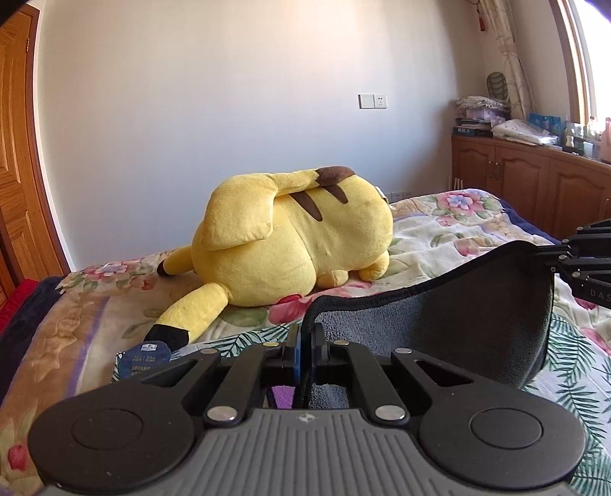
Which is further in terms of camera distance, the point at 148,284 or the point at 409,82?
the point at 409,82

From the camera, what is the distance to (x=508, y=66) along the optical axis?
105.9cm

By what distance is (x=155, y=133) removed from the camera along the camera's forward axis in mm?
1160

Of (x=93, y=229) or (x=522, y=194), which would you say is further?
(x=93, y=229)

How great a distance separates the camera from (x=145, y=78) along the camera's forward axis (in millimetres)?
1011

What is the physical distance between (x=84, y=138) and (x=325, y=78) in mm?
1325

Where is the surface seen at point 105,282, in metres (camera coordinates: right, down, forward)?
(-0.489, 0.043, 0.557)

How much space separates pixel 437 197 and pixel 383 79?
0.94 metres

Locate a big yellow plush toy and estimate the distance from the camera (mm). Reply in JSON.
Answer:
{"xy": [290, 244], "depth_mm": 473}

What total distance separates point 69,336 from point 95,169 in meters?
1.20

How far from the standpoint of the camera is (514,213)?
0.77 meters

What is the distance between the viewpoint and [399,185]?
1.62 m

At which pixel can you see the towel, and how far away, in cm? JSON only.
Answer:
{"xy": [451, 317], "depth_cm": 20.3}

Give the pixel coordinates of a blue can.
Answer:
(143, 362)

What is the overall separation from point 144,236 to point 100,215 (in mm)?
298

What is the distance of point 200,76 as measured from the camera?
3.612 feet

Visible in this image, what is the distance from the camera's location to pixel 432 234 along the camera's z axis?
0.69 m

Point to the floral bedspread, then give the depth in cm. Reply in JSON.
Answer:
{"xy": [439, 224], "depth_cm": 73.7}

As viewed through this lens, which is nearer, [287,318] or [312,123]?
[287,318]

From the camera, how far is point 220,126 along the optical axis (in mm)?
1243

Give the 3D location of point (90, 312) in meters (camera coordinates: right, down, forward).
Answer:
(-0.439, 0.096, 0.442)
